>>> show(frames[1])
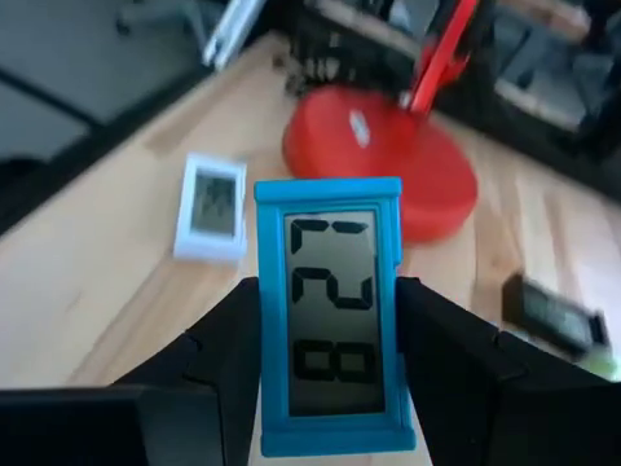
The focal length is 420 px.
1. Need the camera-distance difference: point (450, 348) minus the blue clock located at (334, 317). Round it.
-1 inch
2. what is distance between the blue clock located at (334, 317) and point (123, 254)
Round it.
6 inches
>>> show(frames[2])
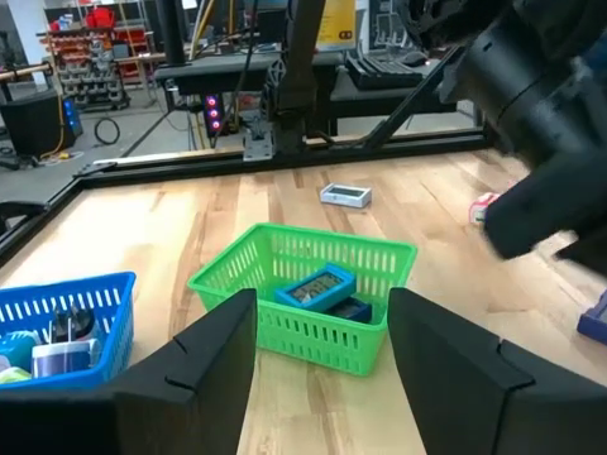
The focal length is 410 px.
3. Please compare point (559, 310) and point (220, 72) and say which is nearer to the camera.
Point (559, 310)
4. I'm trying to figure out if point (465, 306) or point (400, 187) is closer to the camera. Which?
Point (465, 306)
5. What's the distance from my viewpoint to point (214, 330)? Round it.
3 inches
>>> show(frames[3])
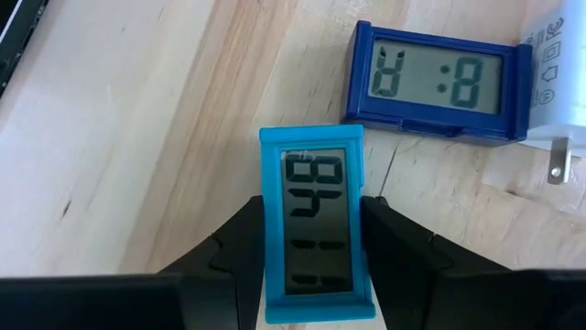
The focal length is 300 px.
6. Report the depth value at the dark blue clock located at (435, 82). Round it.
4 inches
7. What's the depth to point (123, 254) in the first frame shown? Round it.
8 inches
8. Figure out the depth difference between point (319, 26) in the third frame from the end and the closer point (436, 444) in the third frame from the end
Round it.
14 inches
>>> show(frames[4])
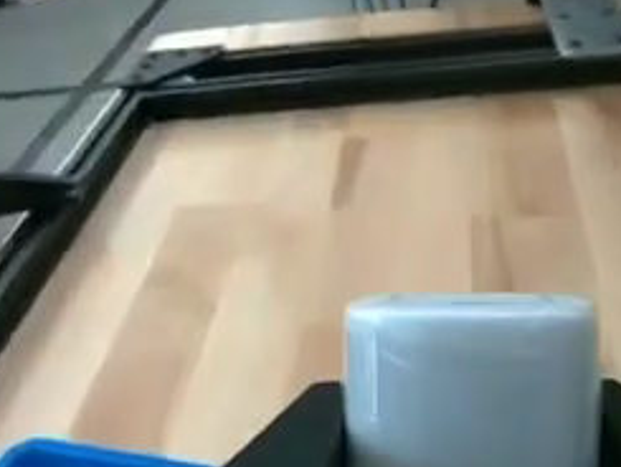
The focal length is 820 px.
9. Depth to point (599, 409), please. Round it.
3 inches
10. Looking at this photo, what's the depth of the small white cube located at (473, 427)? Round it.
3 inches
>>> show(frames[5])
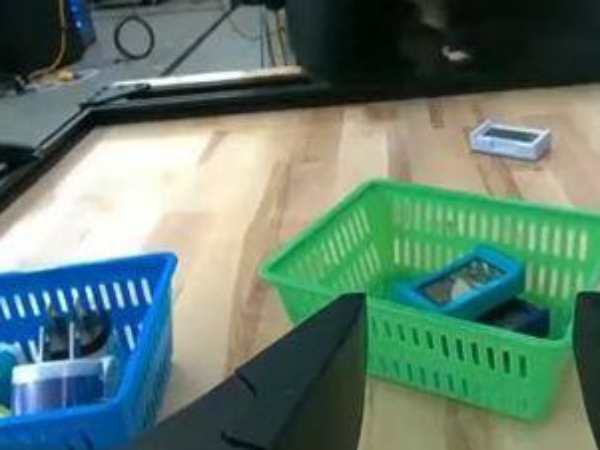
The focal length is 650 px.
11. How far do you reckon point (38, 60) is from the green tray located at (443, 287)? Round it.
165 inches
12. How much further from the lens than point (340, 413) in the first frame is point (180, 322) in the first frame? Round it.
4 inches
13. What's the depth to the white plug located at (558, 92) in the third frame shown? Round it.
4 inches
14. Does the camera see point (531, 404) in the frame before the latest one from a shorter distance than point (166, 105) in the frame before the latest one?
Yep
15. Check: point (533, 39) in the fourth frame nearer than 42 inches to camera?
Yep
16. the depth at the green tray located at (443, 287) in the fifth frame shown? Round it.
13 inches
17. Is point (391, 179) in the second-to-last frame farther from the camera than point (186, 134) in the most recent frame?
Nope
